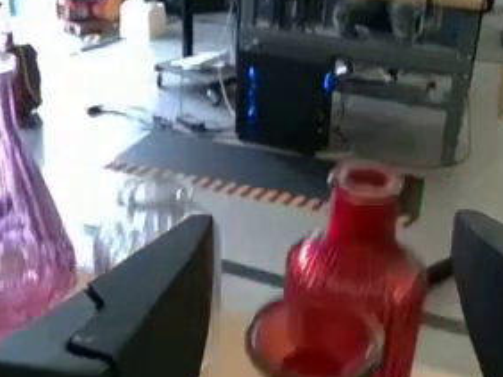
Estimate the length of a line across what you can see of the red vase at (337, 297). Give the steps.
True size ~ 5.7 cm
Opposite edges: (285, 288), (421, 312)
Apparent size = sqrt((421 - 285)**2 + (312 - 288)**2) = 138 px
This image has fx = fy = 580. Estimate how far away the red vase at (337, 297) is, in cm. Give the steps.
Distance = focal length * true size / apparent size = 580 * 5.7 / 138 = 24.0 cm
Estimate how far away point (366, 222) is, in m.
0.225
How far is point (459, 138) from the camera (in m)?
3.330
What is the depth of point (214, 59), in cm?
378.2
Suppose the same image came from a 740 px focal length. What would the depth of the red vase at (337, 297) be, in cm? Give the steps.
Distance = focal length * true size / apparent size = 740 * 5.7 / 138 = 30.6 cm
